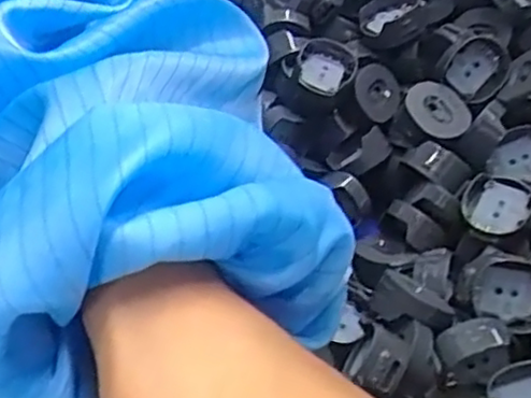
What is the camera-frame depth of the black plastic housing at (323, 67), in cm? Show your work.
Opposite edges: (296, 67), (357, 67)
Physical size parallel to the image plane ≈ 2.6 cm
Size in the image = 357 − 296 = 61 px
Focal length ≈ 710 px
Distance = focal length × physical size ÷ size in the image = 710 × 2.6 ÷ 61 = 30.3 cm
